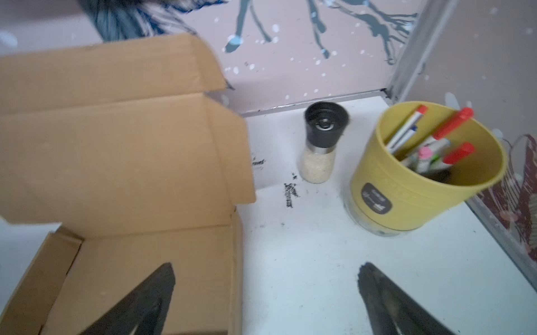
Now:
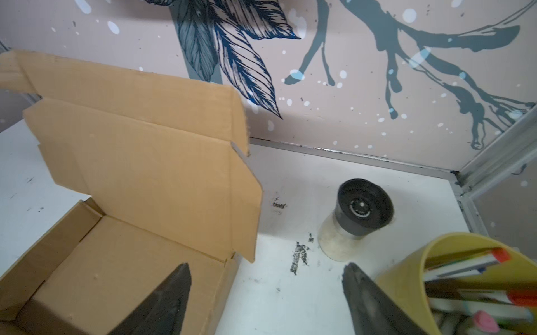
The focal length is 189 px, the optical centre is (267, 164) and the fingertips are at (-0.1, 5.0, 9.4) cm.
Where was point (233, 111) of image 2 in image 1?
[198, 58]
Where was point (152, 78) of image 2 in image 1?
[104, 49]
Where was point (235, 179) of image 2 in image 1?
[217, 127]
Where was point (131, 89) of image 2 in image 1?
[83, 69]
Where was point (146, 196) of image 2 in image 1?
[128, 193]
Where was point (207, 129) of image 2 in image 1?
[176, 86]
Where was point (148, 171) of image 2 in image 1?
[124, 161]
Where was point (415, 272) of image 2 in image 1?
[380, 148]
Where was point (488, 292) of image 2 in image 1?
[423, 142]
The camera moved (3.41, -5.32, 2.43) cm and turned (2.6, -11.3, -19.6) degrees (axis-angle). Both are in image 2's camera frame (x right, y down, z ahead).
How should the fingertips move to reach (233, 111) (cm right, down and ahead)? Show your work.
In image 1: (198, 58)
Lens distortion: small
Without the rotation = (198, 58) rotated by (-2.6, 11.3, 19.6) degrees = (274, 62)
Parallax in y = 62 - 111 = -49 px
Pixels from centre = 62 - 164 = -102 px
Depth = (focal length * move down - pixels from centre * move ahead) / parallax = (189 * (-5.32) - (-102) * 2.43) / (-49) = (-1005.48 - (-247.86)) / (-49) = -757.62 / (-49) = 15.5 cm
Right of the camera: about -2.9 cm
Down from the camera: about -4.1 cm
Offset = (right, down, depth) - fingertips = (-2.9, -4.1, 15.5) - (-0.1, 5.0, 9.4) = (-2.8, -9.1, 6.1) cm
Between the fingers? no
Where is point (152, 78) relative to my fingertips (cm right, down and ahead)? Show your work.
In image 1: (104, 49)
Lens distortion: small
Without the rotation = (104, 49) rotated by (-2.6, 11.3, 19.6) degrees = (201, 37)
Parallax in x = 201 - 152 = 49 px
Pixels from centre = 201 - 267 = -66 px
Depth = (focal length * move right - pixels from centre * move ahead) / parallax = (189 * 3.41 - (-66) * 2.43) / 49 = (644.49 - (-160.38)) / 49 = 804.87 / 49 = 16.4 cm
Right of the camera: about -10.1 cm
Down from the camera: about -7.1 cm
Offset = (right, down, depth) - fingertips = (-10.1, -7.1, 16.4) - (-0.1, 5.0, 9.4) = (-10.0, -12.1, 7.0) cm
Between the fingers? no
